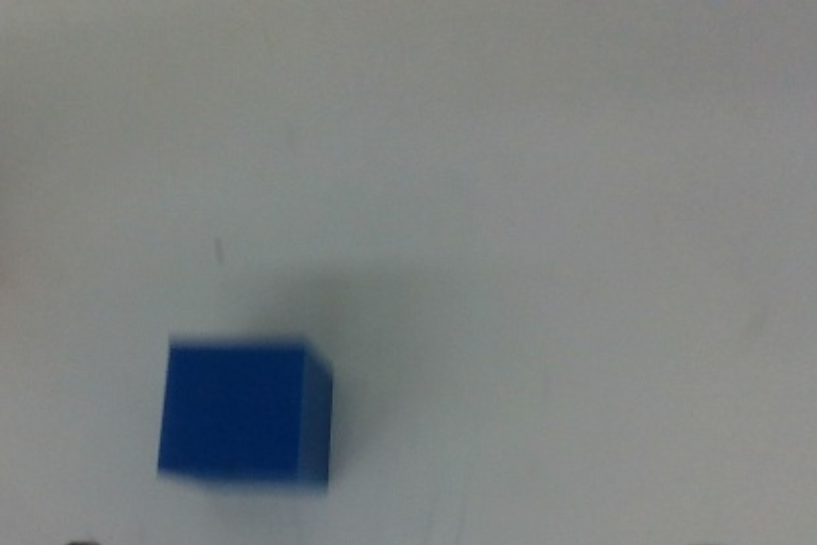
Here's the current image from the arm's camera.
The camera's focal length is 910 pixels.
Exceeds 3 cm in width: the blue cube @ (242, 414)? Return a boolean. true
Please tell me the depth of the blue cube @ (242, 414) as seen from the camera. 308 mm
